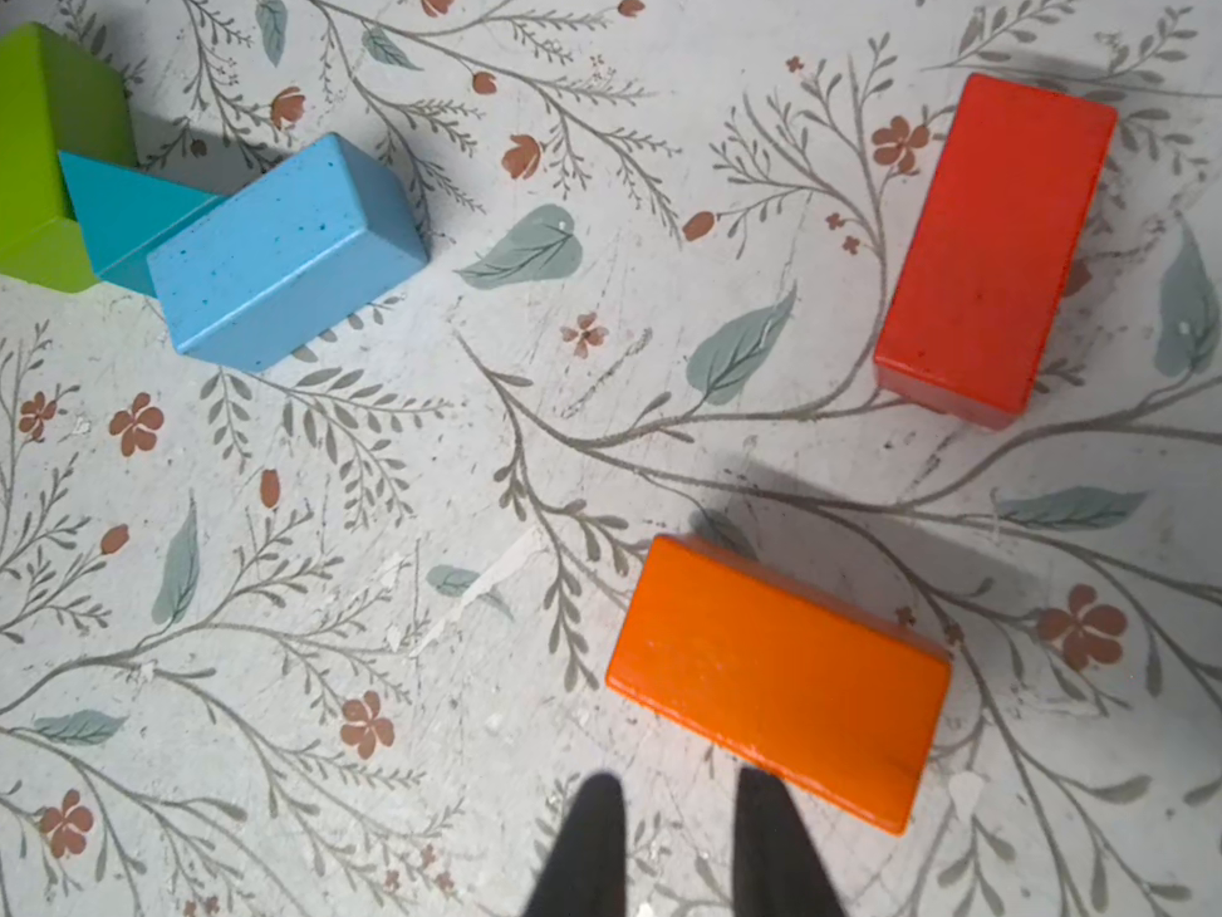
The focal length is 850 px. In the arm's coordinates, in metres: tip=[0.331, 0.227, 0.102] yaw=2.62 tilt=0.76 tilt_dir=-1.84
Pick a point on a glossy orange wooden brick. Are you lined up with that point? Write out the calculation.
Glossy orange wooden brick: at (754, 658)
Where the gripper would land, going straight down: (769, 735)
Gap right in the picture ≈ -0.003 m
Gap up in the picture ≈ 0.012 m
Picture right, in the arm's axes = (cos(yaw), sin(yaw)) = (cos(2.62), sin(2.62)) = (-0.867, 0.498)
Picture up, in the arm's axes = (-sin(yaw), cos(yaw)) = (-0.498, -0.867)
Move = gap right × picture right + gap up × picture up = -0.003 × (-0.867, 0.498) + 0.012 × (-0.498, -0.867) = (-0.003, -0.012) m
Target = tip + move = (0.331, 0.227) + (-0.003, -0.012) = (0.328, 0.215) m
Distance to move = √((-0.003)² + (-0.012)²) = 0.012 m
Lined up (within 0.02 m)? 0.012 < 0.02, so yes
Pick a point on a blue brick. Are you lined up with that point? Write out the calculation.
Blue brick: at (302, 250)
Where the gripper would land, going straight down: (769, 735)
Gap right in the picture ≈ -0.110 m
Gap up in the picture ≈ 0.095 m
Picture right, in the arm's axes = (cos(yaw), sin(yaw)) = (cos(2.62), sin(2.62)) = (-0.867, 0.498)
Picture up, in the arm's axes = (-sin(yaw), cos(yaw)) = (-0.498, -0.867)
Move = gap right × picture right + gap up × picture up = -0.110 × (-0.867, 0.498) + 0.095 × (-0.498, -0.867) = (0.048, -0.137) m
Target = tip + move = (0.331, 0.227) + (0.048, -0.137) = (0.379, 0.090) m
Distance to move = √(0.048² + (-0.137)²) = 0.145 m
Lined up (within 0.02 m)? 0.145 ≥ 0.02, so no
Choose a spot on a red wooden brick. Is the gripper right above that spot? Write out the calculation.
Red wooden brick: at (971, 313)
Where the gripper would land, going straight down: (769, 735)
Gap right in the picture ≈ 0.041 m
Gap up in the picture ≈ 0.072 m
Picture right, in the arm's axes = (cos(yaw), sin(yaw)) = (cos(2.62), sin(2.62)) = (-0.867, 0.498)
Picture up, in the arm's axes = (-sin(yaw), cos(yaw)) = (-0.498, -0.867)
Move = gap right × picture right + gap up × picture up = 0.041 × (-0.867, 0.498) + 0.072 × (-0.498, -0.867) = (-0.071, -0.042) m
Target = tip + move = (0.331, 0.227) + (-0.071, -0.042) = (0.260, 0.185) m
Distance to move = √((-0.071)² + (-0.042)²) = 0.082 m
Lined up (within 0.02 m)? 0.082 ≥ 0.02, so no
